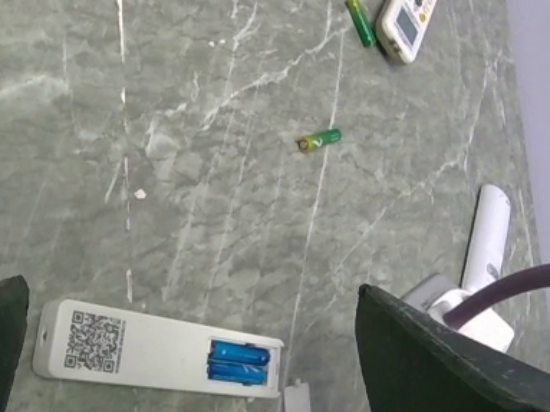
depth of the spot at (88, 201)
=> Somewhere near 283 mm.
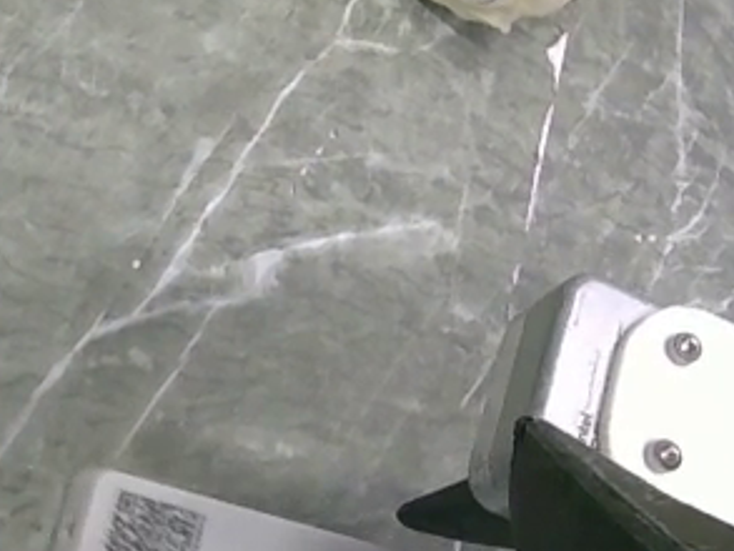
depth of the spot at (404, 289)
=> Somewhere near 368 mm.
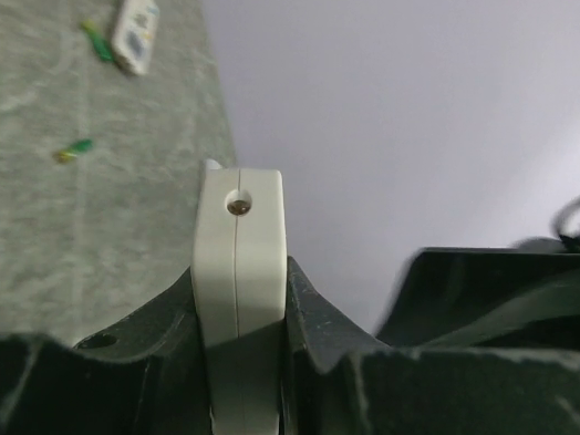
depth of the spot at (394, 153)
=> Somewhere near 773 mm.
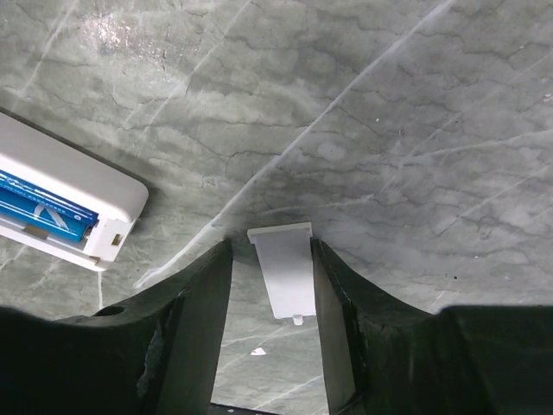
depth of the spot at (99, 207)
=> Somewhere near 112 mm.
